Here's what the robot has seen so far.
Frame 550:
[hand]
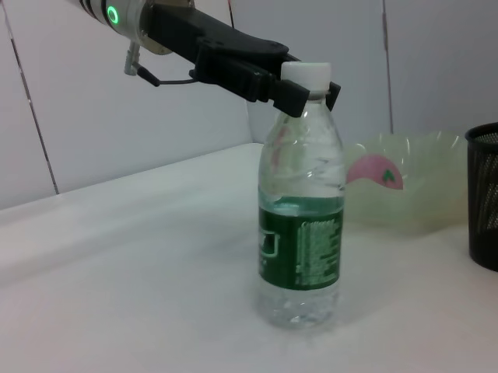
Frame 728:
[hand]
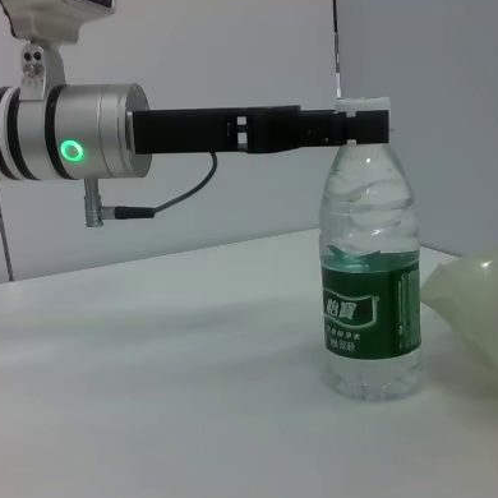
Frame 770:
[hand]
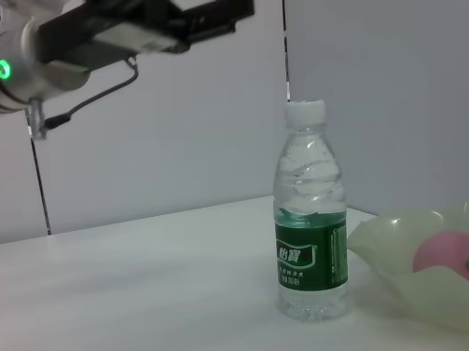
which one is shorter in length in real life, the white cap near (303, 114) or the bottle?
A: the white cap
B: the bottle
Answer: A
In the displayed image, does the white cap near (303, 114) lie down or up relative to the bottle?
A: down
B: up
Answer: B
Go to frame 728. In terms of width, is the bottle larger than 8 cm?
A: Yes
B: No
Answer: B
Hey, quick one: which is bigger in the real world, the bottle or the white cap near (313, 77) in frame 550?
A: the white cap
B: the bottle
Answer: B
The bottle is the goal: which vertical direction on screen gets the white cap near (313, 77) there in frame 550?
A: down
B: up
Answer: A
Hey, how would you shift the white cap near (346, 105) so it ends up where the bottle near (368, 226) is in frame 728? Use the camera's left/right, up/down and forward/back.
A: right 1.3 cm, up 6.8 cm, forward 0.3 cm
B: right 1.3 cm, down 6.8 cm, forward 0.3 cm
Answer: B
